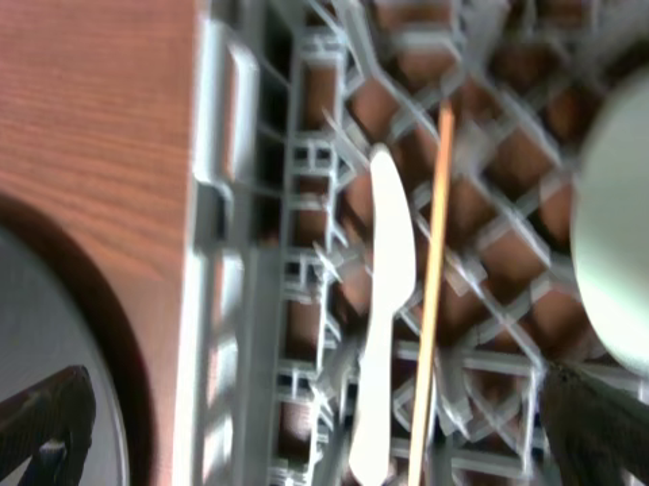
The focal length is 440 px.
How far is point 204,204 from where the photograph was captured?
0.180 m

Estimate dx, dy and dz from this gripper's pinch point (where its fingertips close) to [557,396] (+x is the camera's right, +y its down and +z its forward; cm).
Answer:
(4.8, -0.4, -0.7)

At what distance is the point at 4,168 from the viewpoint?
0.318 m

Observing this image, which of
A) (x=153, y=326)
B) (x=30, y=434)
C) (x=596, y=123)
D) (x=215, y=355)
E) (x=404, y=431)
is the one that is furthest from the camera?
(x=153, y=326)

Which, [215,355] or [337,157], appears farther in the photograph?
[337,157]

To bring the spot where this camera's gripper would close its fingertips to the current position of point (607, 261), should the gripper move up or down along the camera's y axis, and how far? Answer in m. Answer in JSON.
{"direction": "up", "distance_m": 0.028}

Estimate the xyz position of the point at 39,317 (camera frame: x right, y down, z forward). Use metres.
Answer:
(-0.205, 0.054, 0.310)

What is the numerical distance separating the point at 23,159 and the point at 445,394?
0.328m

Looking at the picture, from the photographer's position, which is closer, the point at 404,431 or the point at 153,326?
the point at 404,431

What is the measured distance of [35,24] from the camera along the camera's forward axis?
309 millimetres

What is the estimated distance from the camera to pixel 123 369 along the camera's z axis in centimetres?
30.1

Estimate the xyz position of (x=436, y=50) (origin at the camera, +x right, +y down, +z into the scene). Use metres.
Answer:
(0.060, -0.104, 0.237)

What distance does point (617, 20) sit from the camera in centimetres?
21.9

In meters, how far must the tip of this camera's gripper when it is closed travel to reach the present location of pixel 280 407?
0.187

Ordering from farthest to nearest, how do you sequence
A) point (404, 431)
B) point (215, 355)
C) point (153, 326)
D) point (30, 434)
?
point (153, 326)
point (404, 431)
point (215, 355)
point (30, 434)

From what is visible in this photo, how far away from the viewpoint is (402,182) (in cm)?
24.5

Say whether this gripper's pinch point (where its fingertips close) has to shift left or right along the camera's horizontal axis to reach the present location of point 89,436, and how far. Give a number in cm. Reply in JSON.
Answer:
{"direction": "left", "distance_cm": 4.5}

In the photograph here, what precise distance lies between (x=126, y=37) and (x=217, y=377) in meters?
0.238

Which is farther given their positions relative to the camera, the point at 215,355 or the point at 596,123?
the point at 596,123

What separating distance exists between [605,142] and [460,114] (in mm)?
95

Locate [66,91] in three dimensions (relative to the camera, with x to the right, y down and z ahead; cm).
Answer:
(-18.2, -10.8, 30.5)

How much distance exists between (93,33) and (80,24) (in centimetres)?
1.3

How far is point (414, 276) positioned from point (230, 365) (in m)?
0.102

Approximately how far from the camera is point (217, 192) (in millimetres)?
184

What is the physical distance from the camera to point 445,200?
23.0 cm

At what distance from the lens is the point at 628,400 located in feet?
0.244

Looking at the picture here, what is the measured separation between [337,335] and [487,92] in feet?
0.513
